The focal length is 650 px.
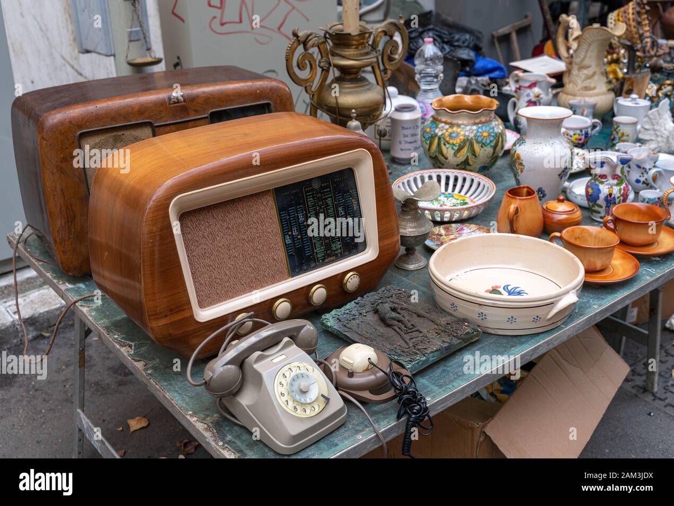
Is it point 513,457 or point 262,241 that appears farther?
point 513,457

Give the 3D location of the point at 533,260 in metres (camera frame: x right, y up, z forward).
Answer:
(0.45, -0.02, 1.48)

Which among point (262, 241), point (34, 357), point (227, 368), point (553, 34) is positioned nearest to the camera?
point (227, 368)

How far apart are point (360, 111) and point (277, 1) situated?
139cm

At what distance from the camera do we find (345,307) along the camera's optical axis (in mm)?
1355

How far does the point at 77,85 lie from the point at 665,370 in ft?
7.16

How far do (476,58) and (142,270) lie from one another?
3.15 meters

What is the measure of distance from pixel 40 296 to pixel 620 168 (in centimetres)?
240

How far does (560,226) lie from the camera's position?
1631 millimetres

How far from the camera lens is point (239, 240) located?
1213mm

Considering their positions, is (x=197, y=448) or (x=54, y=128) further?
(x=197, y=448)

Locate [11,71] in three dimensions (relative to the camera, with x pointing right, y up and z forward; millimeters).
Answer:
(-1295, 722, 2580)

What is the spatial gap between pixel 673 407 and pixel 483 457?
1.04 meters

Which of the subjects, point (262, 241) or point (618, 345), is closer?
point (262, 241)

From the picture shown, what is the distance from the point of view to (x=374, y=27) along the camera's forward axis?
185cm

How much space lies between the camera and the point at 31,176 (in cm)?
145

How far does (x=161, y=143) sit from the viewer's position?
1259 millimetres

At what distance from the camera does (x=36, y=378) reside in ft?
8.42

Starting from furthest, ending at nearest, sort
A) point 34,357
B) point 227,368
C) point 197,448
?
point 34,357 > point 197,448 > point 227,368

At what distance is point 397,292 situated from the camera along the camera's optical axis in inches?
55.1

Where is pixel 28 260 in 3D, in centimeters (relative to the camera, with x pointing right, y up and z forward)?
(-77, -2, 162)

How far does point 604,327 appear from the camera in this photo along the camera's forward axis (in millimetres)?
2326

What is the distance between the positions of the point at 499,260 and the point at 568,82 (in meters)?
1.24
